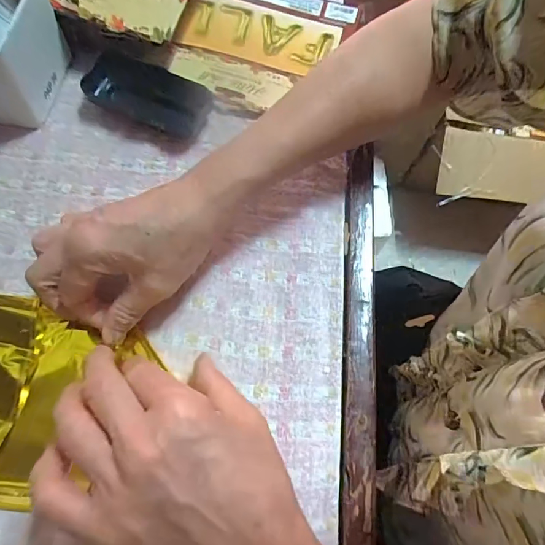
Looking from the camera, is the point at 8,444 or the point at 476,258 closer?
the point at 8,444

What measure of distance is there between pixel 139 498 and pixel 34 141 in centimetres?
31.5

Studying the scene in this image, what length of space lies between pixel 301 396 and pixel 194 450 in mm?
116

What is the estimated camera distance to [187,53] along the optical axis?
15.69 inches

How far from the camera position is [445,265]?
116.2 centimetres

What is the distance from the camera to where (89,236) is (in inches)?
10.09

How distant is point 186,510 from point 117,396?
68mm

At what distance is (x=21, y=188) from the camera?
1.143ft

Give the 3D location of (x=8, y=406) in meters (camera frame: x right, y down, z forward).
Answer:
(-0.175, 0.089, 0.279)

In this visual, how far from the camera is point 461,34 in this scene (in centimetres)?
28.1

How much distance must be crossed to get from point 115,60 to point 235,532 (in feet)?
1.23

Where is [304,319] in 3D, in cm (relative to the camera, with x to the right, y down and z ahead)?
(2.4, 3.6, 32.0)

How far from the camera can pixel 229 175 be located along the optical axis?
0.27 metres

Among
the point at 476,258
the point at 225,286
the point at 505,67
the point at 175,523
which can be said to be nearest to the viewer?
the point at 175,523

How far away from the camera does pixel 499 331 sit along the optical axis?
226mm

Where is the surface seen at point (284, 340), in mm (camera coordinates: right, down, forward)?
(9, 51, 316)

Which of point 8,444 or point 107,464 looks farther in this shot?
point 8,444

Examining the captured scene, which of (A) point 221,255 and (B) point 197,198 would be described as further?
(A) point 221,255

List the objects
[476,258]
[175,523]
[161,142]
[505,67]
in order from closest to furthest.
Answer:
1. [175,523]
2. [505,67]
3. [161,142]
4. [476,258]

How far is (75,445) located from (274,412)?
0.436ft

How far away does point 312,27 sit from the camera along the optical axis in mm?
425

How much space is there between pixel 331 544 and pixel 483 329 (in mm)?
165

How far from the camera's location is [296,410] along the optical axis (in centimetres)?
29.5
